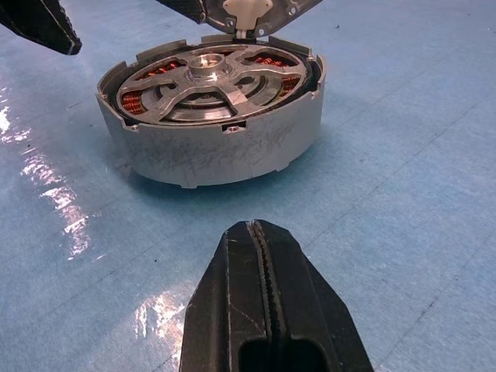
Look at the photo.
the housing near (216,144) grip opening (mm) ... 92
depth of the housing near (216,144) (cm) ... 13.1
